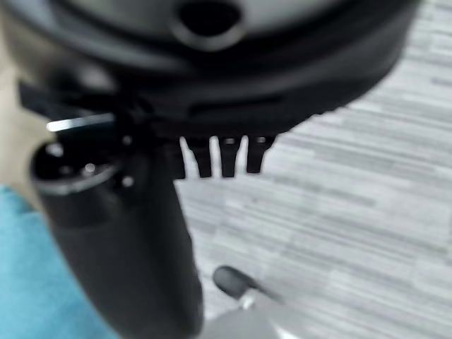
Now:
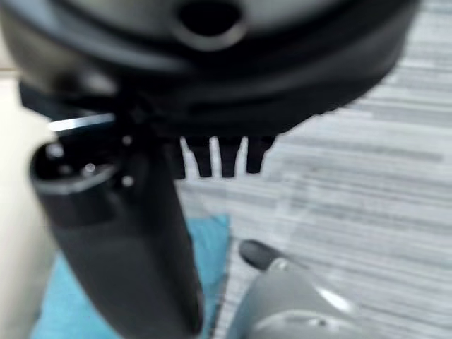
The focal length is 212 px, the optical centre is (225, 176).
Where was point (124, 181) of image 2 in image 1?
on the gripper
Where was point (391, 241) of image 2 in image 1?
[314, 278]
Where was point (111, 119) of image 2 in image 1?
on the gripper
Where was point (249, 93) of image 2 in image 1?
on the gripper
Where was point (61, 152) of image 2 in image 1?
on the gripper
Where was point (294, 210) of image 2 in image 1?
[230, 237]
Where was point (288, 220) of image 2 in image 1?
[223, 248]
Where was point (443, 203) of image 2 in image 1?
[366, 247]
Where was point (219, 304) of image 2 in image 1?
hidden
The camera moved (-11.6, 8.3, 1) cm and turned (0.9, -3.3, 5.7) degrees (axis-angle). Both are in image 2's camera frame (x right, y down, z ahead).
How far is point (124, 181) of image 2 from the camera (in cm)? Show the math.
Match in image 1: it moves with the camera, so can't triangulate
Estimated depth ≈ 5.2 cm
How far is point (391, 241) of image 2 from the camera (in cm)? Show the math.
Match in image 1: (314, 278)
Lens distortion: small
Without the rotation = (314, 278) rotated by (-0.9, 3.3, -5.7) degrees = (340, 275)
Parallax in x = 340 − 391 = -51 px
Pixels from centre = 340 − 225 = 115 px
Depth = (focal length × move right − pixels from centre × move ahead) ÷ parallax = (212 × (-11.6) − 115 × 1) ÷ (-51) = (-2459.2 − 115) ÷ (-51) = -2574.2 ÷ (-51) = 50.5 cm
